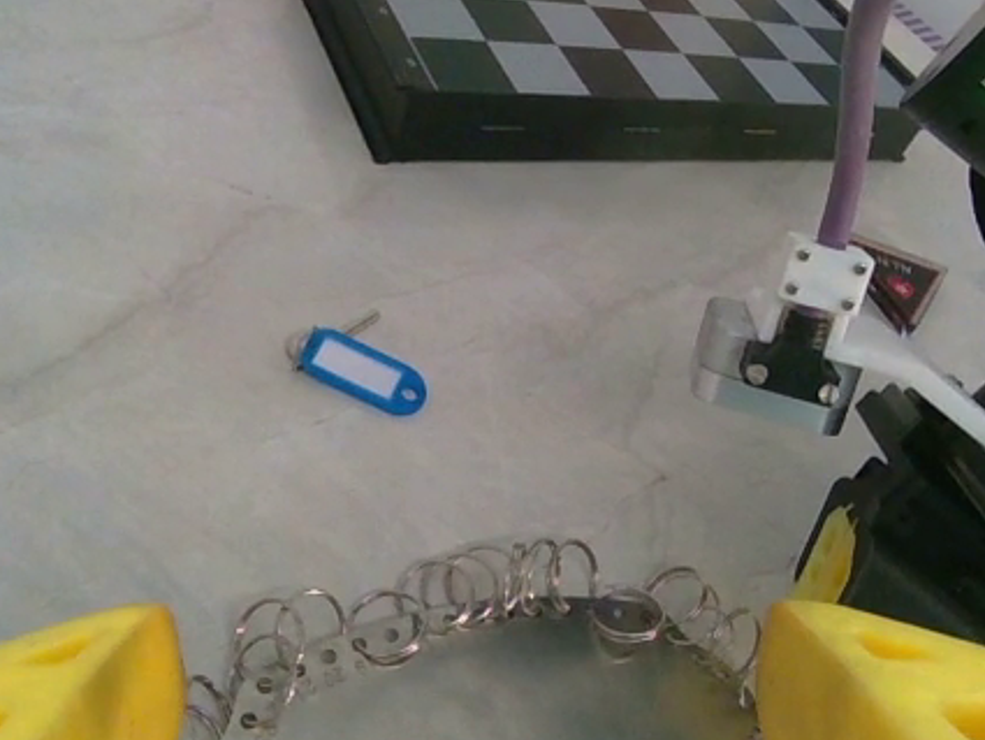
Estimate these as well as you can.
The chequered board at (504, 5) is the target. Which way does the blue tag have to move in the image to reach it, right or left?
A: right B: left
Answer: A
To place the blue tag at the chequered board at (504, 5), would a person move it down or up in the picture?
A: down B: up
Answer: B
